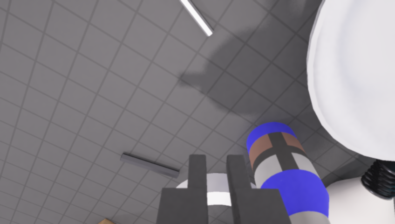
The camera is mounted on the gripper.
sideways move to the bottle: Right 49 mm
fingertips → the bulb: 151 mm
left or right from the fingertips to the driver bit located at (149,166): Left
